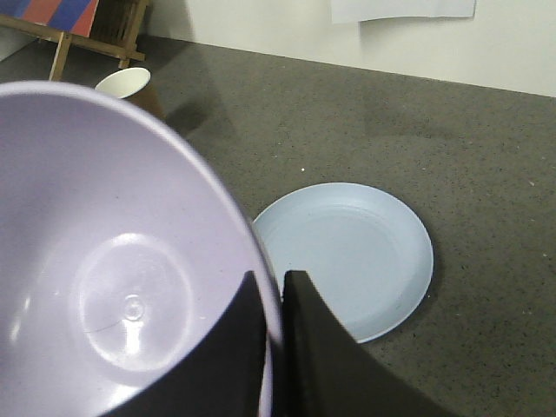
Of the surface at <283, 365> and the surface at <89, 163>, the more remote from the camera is the surface at <89, 163>.
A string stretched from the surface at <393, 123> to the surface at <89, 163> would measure 57.9 centimetres.
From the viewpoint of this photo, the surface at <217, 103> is 80.1 centimetres away.
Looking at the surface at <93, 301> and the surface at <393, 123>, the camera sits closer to the surface at <93, 301>.
